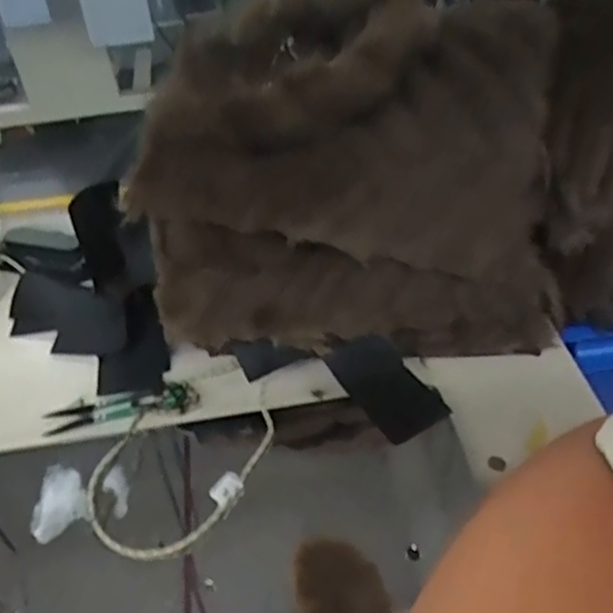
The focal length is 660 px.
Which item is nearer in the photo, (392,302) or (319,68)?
(319,68)

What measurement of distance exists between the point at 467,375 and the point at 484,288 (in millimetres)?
75

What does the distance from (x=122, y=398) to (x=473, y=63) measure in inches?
13.55

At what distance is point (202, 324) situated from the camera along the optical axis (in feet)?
1.46

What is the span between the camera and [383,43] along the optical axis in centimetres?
42.1

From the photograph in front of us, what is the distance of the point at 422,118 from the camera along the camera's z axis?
446 millimetres

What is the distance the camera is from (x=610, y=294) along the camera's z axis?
55.2cm

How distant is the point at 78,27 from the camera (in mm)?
2195

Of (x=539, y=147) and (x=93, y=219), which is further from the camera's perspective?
(x=93, y=219)

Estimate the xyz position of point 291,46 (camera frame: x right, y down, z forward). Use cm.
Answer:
(-1.1, -18.9, 48.5)

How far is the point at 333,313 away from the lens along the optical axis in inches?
18.22

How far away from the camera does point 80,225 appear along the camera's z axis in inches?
20.67

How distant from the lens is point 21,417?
49.9cm

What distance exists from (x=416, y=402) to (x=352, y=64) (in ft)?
0.75

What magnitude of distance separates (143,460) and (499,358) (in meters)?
0.27

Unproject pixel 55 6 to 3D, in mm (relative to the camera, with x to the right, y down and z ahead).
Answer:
(-794, -949, 2102)

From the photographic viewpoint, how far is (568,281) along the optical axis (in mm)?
540

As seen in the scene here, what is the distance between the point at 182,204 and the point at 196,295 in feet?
0.20

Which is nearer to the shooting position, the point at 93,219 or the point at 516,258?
the point at 516,258

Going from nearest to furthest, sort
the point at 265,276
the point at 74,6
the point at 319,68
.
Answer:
the point at 319,68
the point at 265,276
the point at 74,6

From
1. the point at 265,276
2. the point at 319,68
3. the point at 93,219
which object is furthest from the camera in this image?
the point at 93,219

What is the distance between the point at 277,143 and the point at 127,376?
0.23 m

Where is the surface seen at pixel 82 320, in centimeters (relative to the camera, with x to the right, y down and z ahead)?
(-19.1, 1.2, 56.1)
